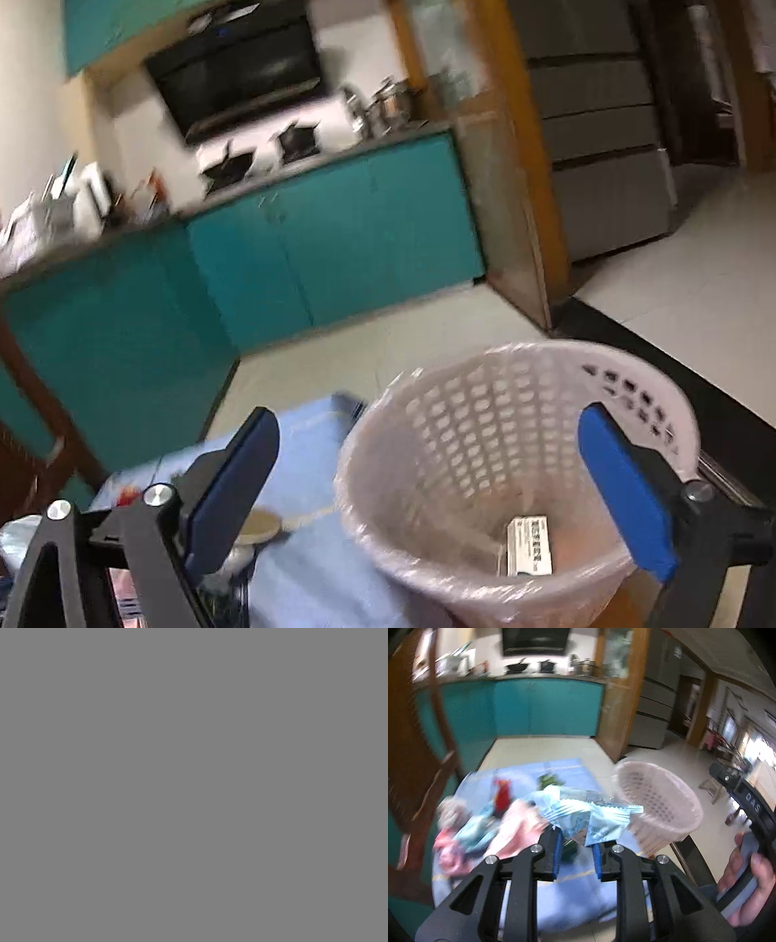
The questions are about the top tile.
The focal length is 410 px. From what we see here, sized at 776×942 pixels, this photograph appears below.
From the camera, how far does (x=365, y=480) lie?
1.024 feet

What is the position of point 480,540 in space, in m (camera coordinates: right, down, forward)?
(0.094, 0.250, 0.387)

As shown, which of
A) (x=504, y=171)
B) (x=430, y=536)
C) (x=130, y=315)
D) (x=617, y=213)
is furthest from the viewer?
(x=617, y=213)

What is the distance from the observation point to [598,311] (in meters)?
1.306

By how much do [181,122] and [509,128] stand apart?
1.791 meters

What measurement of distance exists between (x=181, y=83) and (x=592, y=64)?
7.123 ft

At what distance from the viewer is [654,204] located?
1.710m

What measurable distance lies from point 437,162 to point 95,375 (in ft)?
5.257

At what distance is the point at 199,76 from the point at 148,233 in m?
1.112

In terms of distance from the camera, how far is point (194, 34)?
1.682 meters

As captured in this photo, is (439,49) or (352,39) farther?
(352,39)

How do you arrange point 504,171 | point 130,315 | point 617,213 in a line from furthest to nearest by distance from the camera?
point 617,213 → point 504,171 → point 130,315

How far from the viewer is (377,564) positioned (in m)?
0.218

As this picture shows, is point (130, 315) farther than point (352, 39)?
No

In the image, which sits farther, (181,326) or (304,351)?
(304,351)

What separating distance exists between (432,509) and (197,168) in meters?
2.226

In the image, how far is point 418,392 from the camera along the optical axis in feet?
1.301

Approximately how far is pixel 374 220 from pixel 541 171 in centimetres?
82.8

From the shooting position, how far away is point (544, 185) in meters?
1.276

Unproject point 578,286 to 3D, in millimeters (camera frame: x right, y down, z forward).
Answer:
(782, -115, 1537)

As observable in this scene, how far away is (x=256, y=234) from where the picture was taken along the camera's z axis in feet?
5.852

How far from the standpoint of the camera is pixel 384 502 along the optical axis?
12.33 inches

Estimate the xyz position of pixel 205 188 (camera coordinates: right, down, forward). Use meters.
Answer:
(-1.003, -0.670, 1.971)
